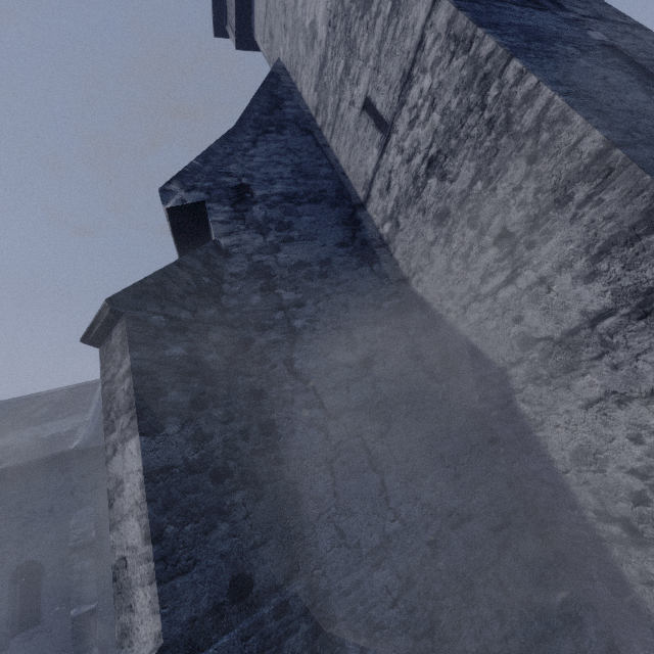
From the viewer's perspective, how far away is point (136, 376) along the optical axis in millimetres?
2607

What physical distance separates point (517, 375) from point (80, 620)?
1385cm

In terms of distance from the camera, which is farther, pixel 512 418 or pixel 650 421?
pixel 512 418

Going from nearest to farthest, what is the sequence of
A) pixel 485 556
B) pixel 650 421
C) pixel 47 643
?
pixel 650 421 < pixel 485 556 < pixel 47 643

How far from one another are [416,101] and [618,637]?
18.3ft

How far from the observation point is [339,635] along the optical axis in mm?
2598

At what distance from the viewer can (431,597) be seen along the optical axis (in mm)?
2832

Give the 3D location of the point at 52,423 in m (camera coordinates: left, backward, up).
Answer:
(11.83, -14.10, -4.16)

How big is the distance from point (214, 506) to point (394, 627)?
1.81 meters

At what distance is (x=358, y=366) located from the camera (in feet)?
12.5

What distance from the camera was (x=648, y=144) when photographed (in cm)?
229

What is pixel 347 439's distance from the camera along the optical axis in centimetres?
338

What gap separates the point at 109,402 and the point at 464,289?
366cm

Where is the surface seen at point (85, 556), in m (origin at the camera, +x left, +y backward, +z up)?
(7.79, -10.54, -7.39)

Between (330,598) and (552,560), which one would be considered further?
(552,560)

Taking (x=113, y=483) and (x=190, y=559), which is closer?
(x=190, y=559)

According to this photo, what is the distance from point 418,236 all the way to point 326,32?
3872 millimetres

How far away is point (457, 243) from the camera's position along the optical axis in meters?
3.62

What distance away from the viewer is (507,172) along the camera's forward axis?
2.90 meters

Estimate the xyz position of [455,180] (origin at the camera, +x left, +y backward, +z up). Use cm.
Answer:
(-136, -346, 155)

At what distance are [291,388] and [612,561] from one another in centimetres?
318

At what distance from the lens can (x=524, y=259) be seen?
9.58ft

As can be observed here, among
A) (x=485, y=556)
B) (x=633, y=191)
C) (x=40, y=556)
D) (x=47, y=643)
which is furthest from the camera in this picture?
(x=40, y=556)
